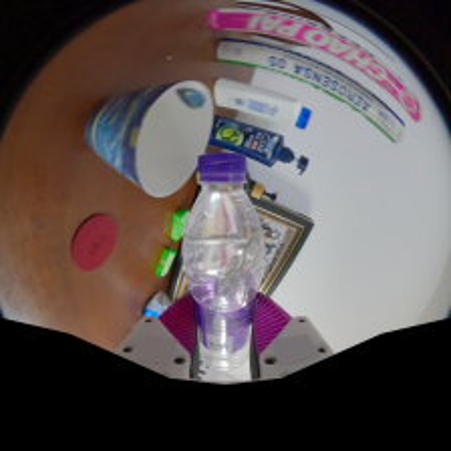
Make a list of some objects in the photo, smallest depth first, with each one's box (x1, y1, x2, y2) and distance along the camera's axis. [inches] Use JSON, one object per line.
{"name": "blue patterned paper cup", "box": [85, 83, 213, 197], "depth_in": 5.2}
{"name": "red round coaster", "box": [72, 215, 117, 272], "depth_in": 7.5}
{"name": "white tube", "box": [213, 79, 310, 129], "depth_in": 10.9}
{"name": "dark blue pump bottle", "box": [209, 117, 308, 171], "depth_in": 13.0}
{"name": "green wrapped candy", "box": [171, 209, 189, 242], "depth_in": 16.4}
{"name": "green wrapped candy", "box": [155, 248, 177, 278], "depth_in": 17.2}
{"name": "framed picture", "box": [169, 197, 314, 302], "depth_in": 19.8}

